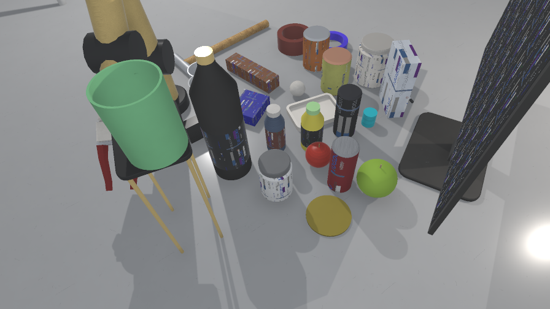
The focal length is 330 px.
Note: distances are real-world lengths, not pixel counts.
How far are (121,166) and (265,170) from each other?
271mm

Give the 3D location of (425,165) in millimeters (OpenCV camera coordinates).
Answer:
(336, 24, 734)

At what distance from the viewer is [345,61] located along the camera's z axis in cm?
81.8

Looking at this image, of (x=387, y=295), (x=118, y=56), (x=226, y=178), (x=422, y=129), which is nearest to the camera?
(x=387, y=295)

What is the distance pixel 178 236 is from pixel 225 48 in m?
0.644

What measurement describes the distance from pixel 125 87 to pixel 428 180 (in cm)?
61.4

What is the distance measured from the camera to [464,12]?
1.122 meters

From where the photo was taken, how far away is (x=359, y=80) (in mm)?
908

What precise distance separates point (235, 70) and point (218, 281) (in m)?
0.602

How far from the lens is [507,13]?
2.163 feet

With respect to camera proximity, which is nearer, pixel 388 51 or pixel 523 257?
pixel 523 257

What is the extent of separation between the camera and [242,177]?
75.2cm

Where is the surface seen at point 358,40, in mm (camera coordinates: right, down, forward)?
(270, -368, 1057)

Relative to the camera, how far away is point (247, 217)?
689mm

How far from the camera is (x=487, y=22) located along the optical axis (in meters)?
1.077

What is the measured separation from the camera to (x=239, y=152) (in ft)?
2.248

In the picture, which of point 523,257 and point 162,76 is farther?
point 523,257
